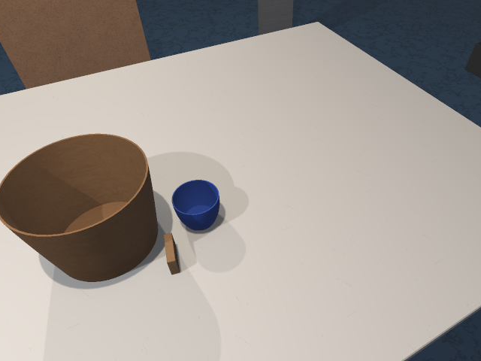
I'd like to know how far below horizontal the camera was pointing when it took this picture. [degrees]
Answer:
46°
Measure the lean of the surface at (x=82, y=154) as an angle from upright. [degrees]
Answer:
6°
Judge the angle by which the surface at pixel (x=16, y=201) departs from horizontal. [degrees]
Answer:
84°
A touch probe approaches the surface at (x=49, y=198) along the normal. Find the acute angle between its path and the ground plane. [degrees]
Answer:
7°
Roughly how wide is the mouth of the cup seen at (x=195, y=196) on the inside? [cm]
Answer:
9.0 centimeters
